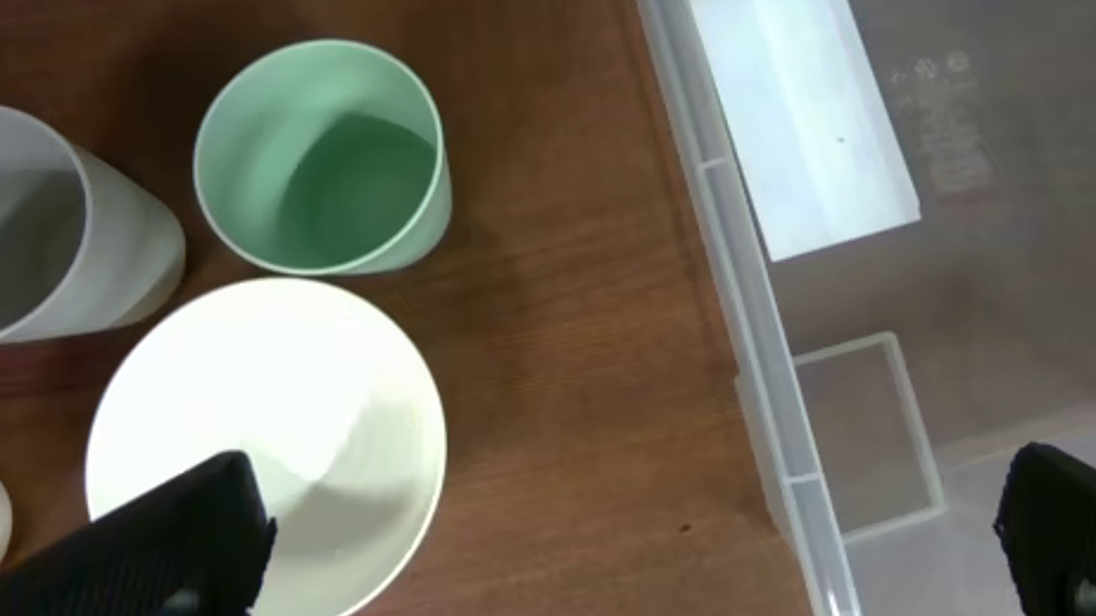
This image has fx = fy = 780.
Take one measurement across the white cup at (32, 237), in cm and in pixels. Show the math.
Physical size ≈ 7.1 cm
Edges: (32, 117), (32, 338)
Apparent size = 338 − 117 = 221 px
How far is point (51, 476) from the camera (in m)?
0.30
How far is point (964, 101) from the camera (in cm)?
34.9
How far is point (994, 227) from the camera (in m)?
0.34
